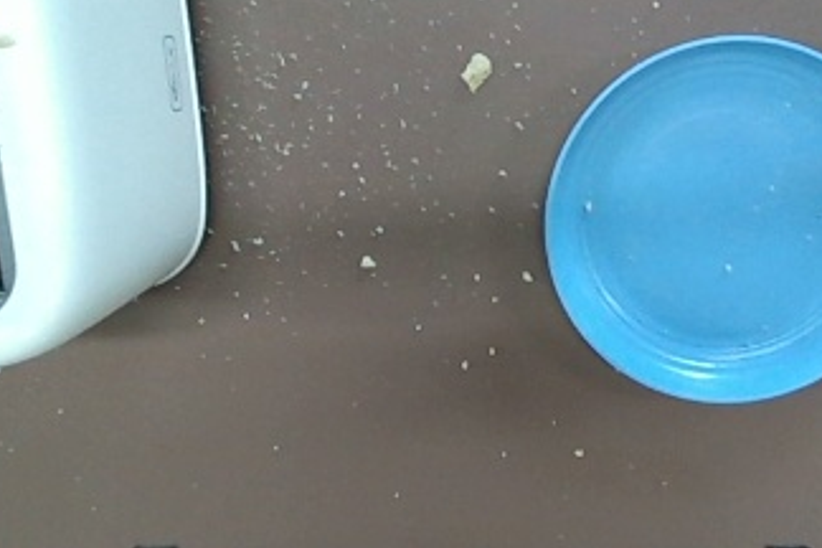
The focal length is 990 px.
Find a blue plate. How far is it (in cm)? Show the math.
Pixel: (737, 186)
Edges: (733, 36), (733, 402)
Size in pixels = 402 − 36 = 366 px
Actual size ≈ 19.7 cm
Distance from the camera = focal length × actual size / size in pixels = 990 × 19.7 / 366 = 53.3 cm
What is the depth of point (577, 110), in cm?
52.8
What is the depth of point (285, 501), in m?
0.574
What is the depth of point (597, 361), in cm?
55.6
